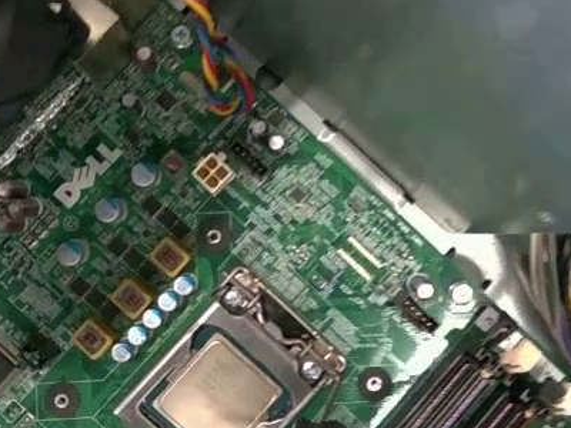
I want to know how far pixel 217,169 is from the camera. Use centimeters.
about 18.6 centimeters

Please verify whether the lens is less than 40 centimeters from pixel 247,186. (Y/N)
Y

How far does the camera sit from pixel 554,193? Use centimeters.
about 12.2 centimeters

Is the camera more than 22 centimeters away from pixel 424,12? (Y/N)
N

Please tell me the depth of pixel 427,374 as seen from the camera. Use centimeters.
about 19.9 centimeters

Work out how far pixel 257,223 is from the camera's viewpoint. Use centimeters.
about 19.8 centimeters

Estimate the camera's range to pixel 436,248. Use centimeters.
about 21.0 centimeters

